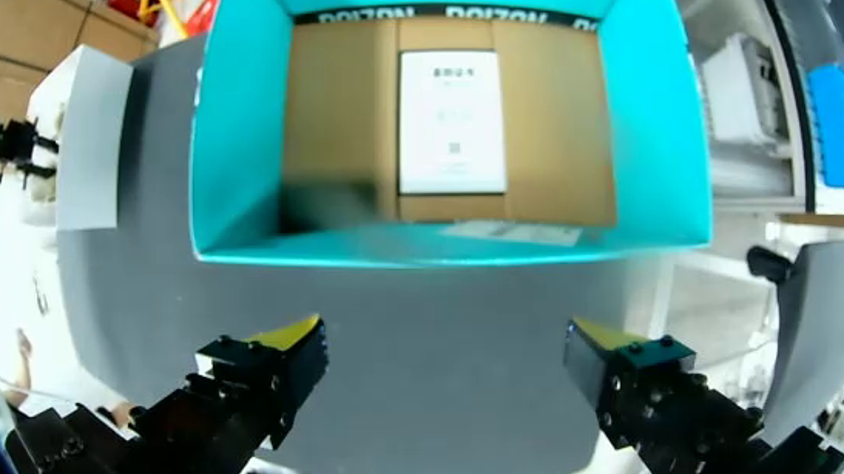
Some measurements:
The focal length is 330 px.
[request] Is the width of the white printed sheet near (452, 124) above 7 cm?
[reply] yep
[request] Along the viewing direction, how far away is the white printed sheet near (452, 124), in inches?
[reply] around 13.6 in
